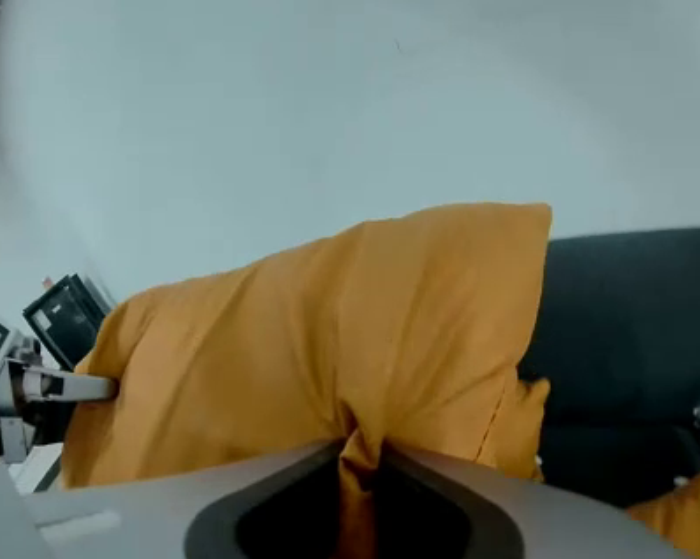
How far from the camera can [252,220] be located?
55.1 centimetres

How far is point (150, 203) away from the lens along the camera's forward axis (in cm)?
66.7

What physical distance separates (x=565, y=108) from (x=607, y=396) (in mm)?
402

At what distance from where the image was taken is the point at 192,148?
54.5cm

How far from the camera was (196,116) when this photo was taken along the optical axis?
0.511m

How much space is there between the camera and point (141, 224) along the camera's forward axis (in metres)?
0.736

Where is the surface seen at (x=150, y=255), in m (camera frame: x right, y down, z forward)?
(-0.682, -0.098, 0.803)

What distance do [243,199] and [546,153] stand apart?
54.6cm

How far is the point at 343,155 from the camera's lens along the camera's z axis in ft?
1.412

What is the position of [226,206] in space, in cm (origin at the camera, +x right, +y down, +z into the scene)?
(-27.5, -16.7, 56.6)

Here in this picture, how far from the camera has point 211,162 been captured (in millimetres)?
539

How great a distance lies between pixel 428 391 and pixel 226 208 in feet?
1.965

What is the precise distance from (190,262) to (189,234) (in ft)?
0.316

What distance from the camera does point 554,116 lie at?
284mm

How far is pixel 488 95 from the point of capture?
0.313 metres

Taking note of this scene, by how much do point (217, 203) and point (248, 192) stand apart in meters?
0.102

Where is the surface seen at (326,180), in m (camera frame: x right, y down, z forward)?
(-0.042, -0.175, 0.460)
